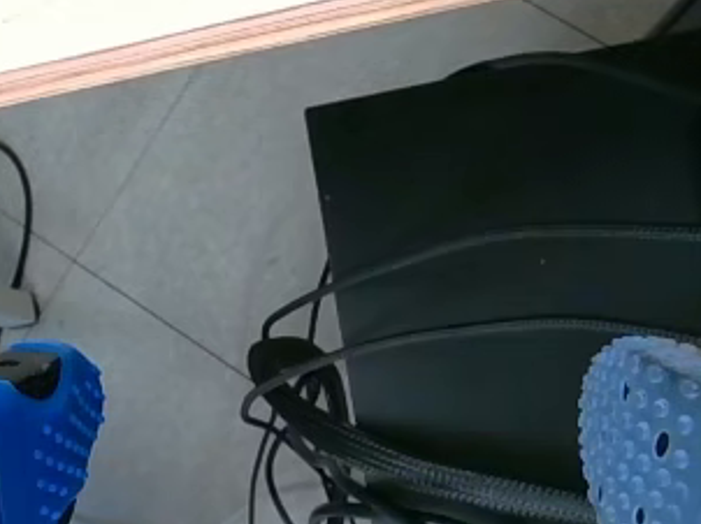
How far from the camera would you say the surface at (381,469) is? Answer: ~0.366 m
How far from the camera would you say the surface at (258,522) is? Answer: ~0.871 m
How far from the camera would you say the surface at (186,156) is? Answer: ~0.921 m
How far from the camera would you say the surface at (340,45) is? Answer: ~0.921 m
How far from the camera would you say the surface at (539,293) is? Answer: ~0.380 m
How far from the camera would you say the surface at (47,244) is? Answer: ~0.923 m
